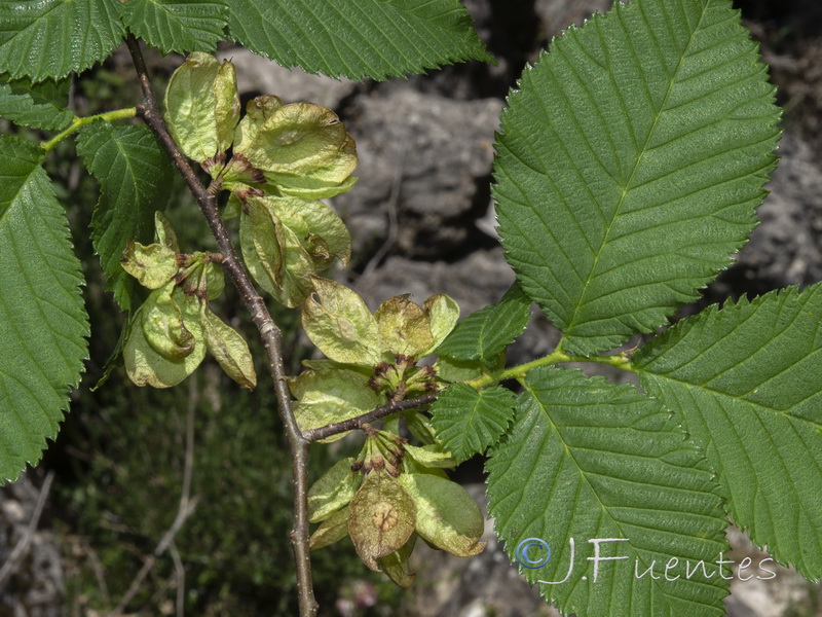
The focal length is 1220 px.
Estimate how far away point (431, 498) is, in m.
0.252
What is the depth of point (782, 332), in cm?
24.3
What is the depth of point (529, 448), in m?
0.243
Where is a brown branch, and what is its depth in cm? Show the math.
Location: (367, 418)
Endpoints: (304, 437), (436, 395)
Size in the image = sqrt((436 - 304)^2 + (437 - 395)^2) = 139 px
True size ≈ 2.7 cm
Distance = focal length * true size / size in the image = 1220 * 2.7 / 139 = 23.7 cm
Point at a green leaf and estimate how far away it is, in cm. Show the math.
Location: (124, 194)
Endpoints: (124, 126), (124, 310)
Size in the image = 310 - 126 = 184 px
True size ≈ 3.9 cm
Distance = focal length * true size / size in the image = 1220 * 3.9 / 184 = 25.9 cm
